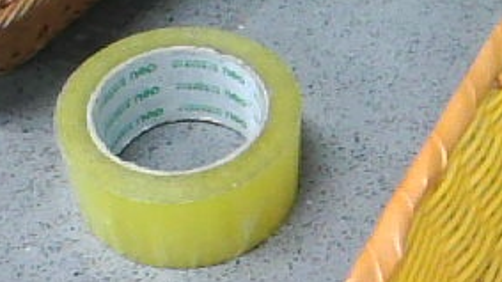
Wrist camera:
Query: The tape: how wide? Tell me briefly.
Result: 0.104 metres wide.
